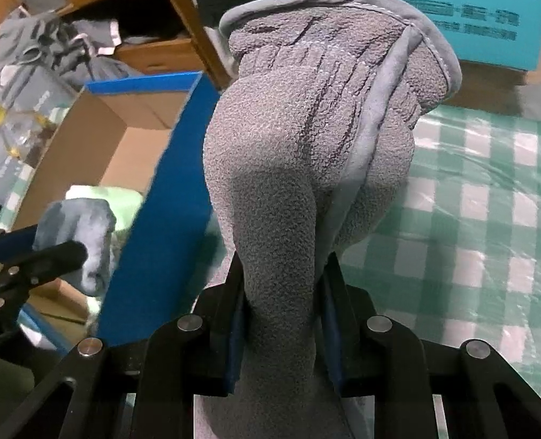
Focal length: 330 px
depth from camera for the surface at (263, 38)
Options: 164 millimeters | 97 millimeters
97 millimeters
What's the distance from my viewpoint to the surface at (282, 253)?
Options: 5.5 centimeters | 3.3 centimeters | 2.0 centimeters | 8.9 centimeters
8.9 centimeters
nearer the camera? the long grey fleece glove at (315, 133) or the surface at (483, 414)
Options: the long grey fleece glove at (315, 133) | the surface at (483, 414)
the surface at (483, 414)
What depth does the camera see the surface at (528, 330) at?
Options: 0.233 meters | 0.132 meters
0.233 meters
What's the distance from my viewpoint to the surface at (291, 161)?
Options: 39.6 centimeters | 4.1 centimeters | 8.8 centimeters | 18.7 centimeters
8.8 centimeters
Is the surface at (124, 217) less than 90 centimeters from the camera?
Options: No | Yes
Yes
